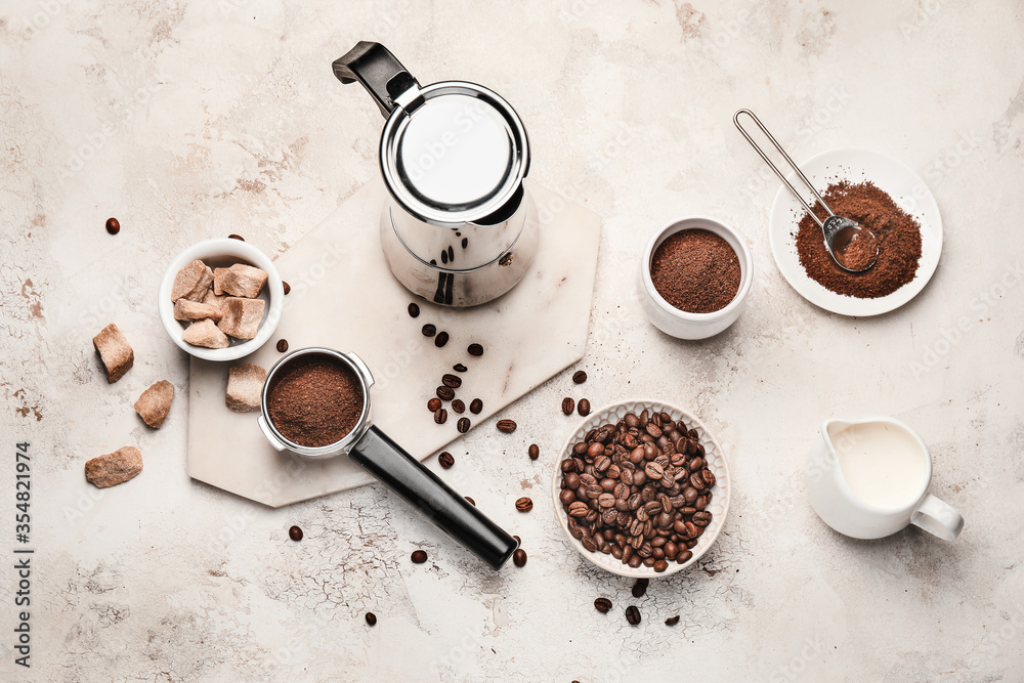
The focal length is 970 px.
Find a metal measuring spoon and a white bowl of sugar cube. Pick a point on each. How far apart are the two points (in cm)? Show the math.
Metal measuring spoon: at (833, 228), depth ≈ 71.8 cm
White bowl of sugar cube: at (220, 299), depth ≈ 69.4 cm
Difference across the image ≈ 45.1 cm
Depth difference = 71.8 − 69.4 = 2.4 cm
Distance = √(difference across the image² + depth difference²) = √(45.1² + 2.4²) = 45.2 cm
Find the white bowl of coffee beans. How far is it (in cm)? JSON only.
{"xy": [641, 488], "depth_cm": 69.7}
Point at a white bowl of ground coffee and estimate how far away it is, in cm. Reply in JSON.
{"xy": [694, 278], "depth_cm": 68.9}
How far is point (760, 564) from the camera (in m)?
0.72
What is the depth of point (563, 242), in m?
0.73
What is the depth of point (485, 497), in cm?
72.2
